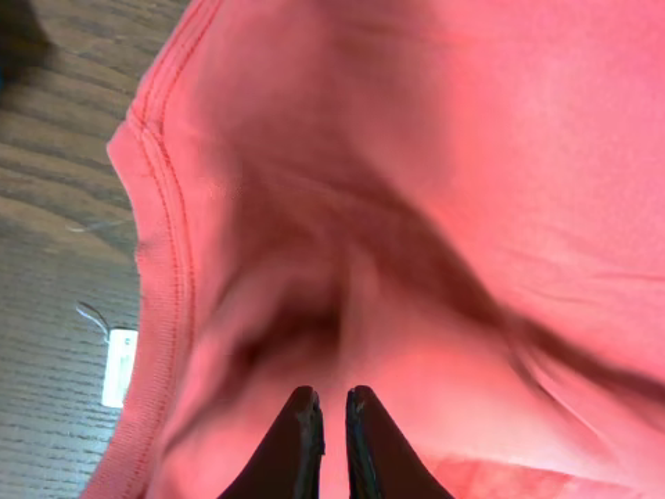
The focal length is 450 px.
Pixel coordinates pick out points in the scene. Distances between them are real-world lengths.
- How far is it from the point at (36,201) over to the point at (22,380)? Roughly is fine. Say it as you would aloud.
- seven centimetres
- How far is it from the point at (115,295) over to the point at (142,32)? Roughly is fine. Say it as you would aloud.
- eleven centimetres
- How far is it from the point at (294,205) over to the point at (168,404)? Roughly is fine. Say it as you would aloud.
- ten centimetres
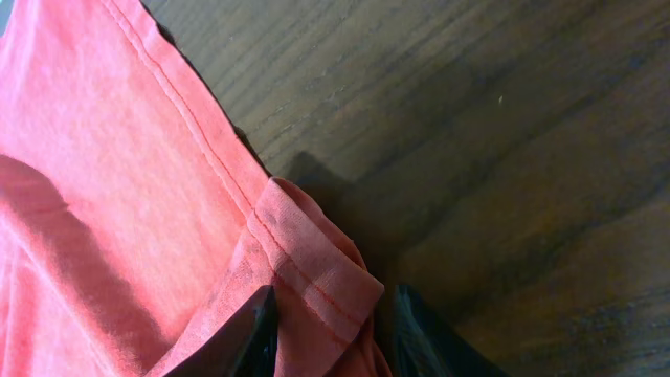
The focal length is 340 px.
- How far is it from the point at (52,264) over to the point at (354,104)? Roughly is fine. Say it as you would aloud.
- seventeen centimetres
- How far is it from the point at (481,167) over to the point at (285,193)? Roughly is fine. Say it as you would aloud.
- six centimetres
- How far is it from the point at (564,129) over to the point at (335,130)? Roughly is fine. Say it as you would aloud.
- seven centimetres
